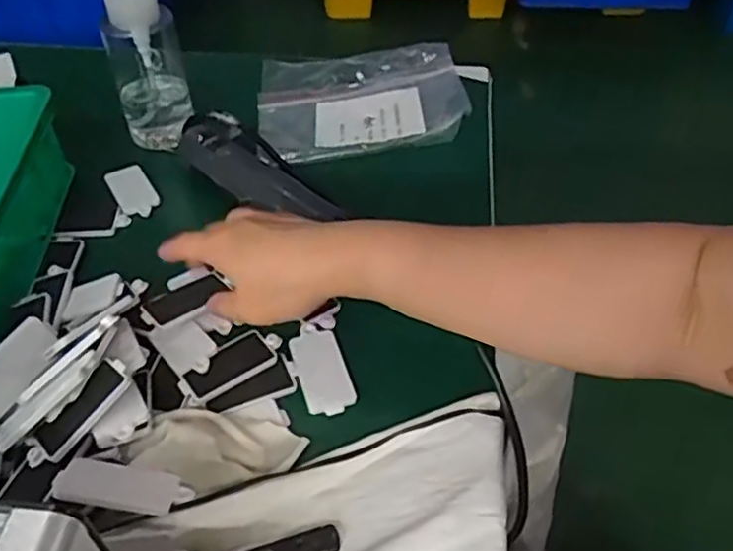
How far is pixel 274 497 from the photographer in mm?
378

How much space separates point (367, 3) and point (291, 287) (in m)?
1.936

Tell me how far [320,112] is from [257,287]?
290mm

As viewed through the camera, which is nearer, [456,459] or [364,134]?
[456,459]

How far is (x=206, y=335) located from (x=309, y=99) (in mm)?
308

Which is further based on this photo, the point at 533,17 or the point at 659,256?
the point at 533,17

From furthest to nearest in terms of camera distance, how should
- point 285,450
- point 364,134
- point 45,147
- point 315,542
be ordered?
1. point 364,134
2. point 45,147
3. point 285,450
4. point 315,542

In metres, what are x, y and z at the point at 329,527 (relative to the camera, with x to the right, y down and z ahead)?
(-0.020, 0.140, 0.368)

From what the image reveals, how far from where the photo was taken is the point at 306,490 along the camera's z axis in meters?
0.383

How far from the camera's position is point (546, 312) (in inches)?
15.49

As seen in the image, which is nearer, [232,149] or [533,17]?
[232,149]

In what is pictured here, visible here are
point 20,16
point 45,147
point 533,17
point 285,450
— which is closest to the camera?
point 285,450

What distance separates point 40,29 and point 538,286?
1639mm

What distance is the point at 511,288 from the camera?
392 millimetres

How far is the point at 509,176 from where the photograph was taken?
1.830 metres

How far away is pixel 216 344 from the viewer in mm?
453

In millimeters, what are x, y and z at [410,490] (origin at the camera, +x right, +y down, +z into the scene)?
(26, 125, 389)

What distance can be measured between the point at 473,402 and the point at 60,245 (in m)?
0.338

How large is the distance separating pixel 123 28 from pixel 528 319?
1.354 ft

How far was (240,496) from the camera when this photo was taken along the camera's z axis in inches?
14.68

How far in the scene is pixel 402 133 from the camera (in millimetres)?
596

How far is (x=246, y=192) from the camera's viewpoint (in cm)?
52.9

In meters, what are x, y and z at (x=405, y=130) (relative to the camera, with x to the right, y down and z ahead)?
(0.035, -0.129, 0.597)
